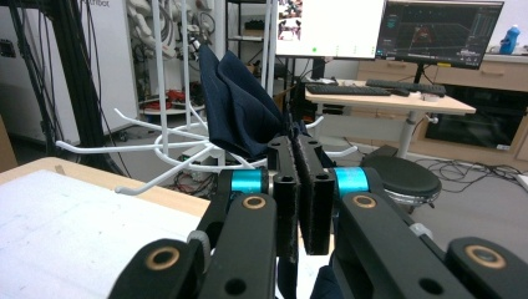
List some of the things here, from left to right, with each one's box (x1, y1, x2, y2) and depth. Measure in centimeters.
1. wooden desk: [0, 157, 208, 217], 50.1 cm
2. blue tape roll: [232, 169, 263, 193], 10.4 cm
3. computer monitor: [275, 0, 386, 61], 152.2 cm
4. wooden desk: [305, 91, 476, 157], 180.0 cm
5. black keyboard: [306, 85, 391, 96], 141.7 cm
6. blue tape roll: [334, 167, 369, 198], 10.1 cm
7. black round stool: [361, 156, 442, 213], 103.1 cm
8. black keyboard: [365, 80, 446, 97], 149.5 cm
9. computer monitor: [376, 0, 503, 70], 143.4 cm
10. black computer mouse: [390, 88, 410, 97], 145.1 cm

